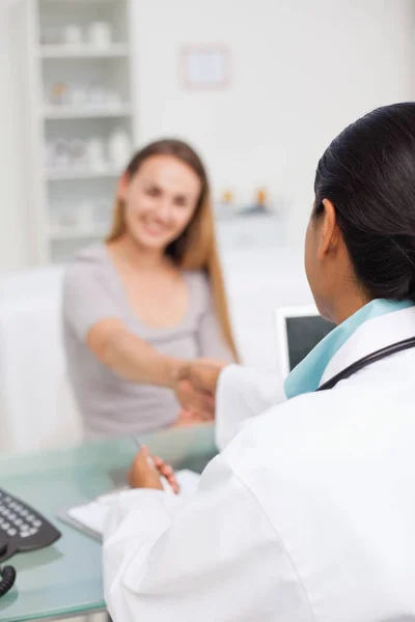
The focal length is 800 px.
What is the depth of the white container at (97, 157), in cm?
430.1
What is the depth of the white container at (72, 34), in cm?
415.6
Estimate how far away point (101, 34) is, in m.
4.188
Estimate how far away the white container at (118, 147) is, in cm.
430.5
